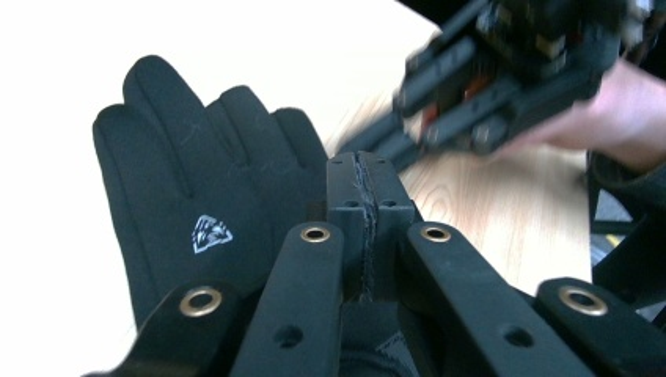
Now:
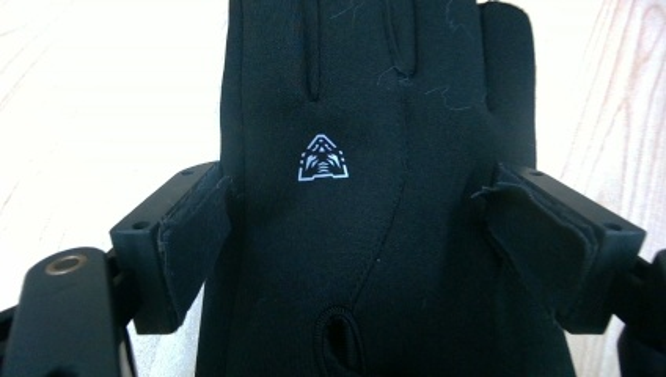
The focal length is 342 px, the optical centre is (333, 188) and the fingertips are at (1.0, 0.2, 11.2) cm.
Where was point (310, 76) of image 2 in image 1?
[181, 183]
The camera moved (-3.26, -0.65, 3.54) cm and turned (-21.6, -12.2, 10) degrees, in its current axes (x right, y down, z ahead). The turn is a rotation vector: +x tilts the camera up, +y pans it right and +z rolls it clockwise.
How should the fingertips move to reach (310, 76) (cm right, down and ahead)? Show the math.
In image 1: (181, 183)
Lens distortion: small
Without the rotation = (181, 183) rotated by (21.6, 12.2, -10) degrees = (246, 73)
Shift in x = 246 - 310 = -64 px
Pixels from centre = 246 - 333 = -87 px
Depth = (focal length * move right - pixels from centre * move ahead) / shift = (342 * (-3.26) - (-87) * 3.54) / (-64) = (-1114.92 - (-307.98)) / (-64) = -806.94 / (-64) = 12.6 cm
Right of the camera = (x - centre x) * depth / focal length = (310 - 333) * 12.6 / 342 = -0.8 cm
Down from the camera = (y - centre y) * depth / focal length = (76 - 188) * 12.6 / 342 = -4.1 cm
Offset = (right, down, depth) - fingertips = (-0.8, -4.1, 12.6) - (1.0, 0.2, 11.2) = (-1.8, -4.3, 1.4) cm
Would the fingertips close on that exact spot? no
